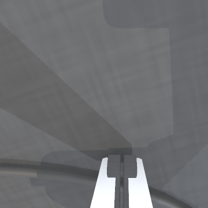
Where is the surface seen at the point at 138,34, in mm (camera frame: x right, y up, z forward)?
(13, 27, 82)

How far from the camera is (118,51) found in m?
0.085

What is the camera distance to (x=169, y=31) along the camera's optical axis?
0.266 ft

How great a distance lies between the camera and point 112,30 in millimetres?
82

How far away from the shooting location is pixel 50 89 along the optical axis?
0.306 feet

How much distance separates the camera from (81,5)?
7.8cm

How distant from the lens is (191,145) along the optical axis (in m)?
0.104

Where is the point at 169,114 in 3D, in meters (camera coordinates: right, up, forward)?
(0.030, -0.005, 0.097)

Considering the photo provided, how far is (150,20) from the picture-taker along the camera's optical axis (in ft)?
0.261

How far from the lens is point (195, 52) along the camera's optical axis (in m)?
0.084

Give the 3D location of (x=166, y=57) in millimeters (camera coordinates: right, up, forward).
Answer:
(25, 19, 86)

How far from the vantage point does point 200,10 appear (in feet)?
0.253
